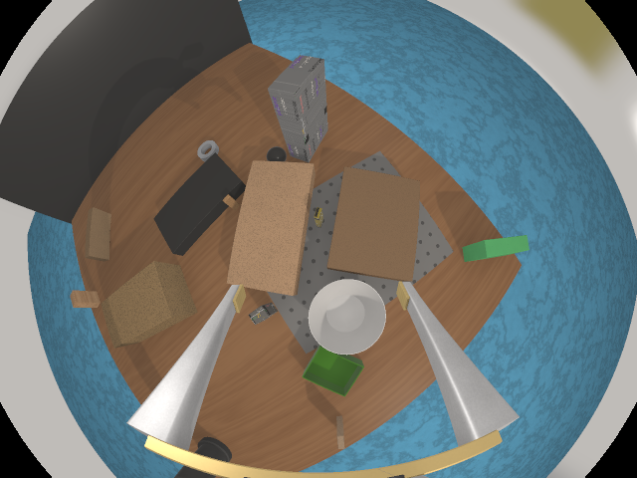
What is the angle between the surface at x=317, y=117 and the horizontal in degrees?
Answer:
90 deg
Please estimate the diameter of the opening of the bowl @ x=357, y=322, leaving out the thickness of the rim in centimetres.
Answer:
12 cm
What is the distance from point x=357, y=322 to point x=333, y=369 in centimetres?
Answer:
11 cm
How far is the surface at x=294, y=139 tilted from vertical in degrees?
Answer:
0 deg
